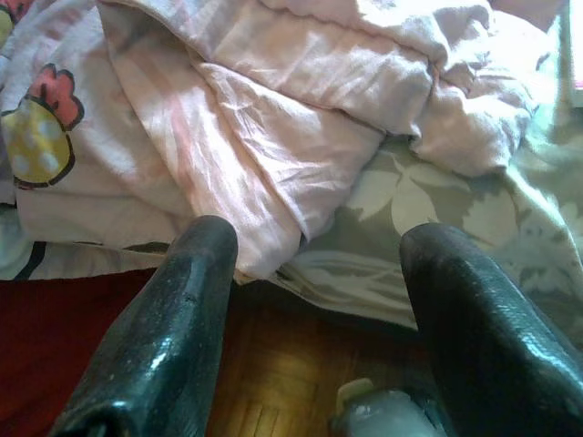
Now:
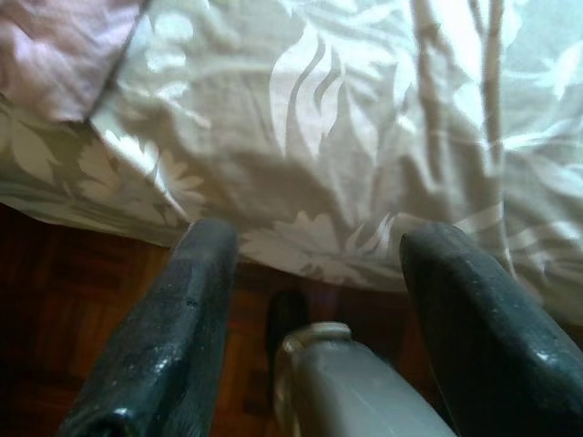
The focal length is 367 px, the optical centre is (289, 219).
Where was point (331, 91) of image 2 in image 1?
out of view
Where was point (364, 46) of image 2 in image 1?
out of view
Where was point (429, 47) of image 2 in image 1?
out of view
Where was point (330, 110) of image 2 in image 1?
out of view
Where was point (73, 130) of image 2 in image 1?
[468, 185]
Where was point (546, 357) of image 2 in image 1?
on the gripper
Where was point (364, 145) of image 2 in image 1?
out of view
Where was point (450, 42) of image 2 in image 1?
out of view
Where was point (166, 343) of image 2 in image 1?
on the gripper
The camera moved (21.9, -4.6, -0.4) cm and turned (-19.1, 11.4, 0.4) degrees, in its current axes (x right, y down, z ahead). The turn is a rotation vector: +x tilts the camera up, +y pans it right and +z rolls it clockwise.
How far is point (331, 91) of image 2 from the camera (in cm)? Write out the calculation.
Same point in image 1: out of view, so can't triangulate
Depth ≈ 23.7 cm
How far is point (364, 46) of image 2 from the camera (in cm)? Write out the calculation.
Same point in image 1: out of view, so can't triangulate
Depth ≈ 23.9 cm
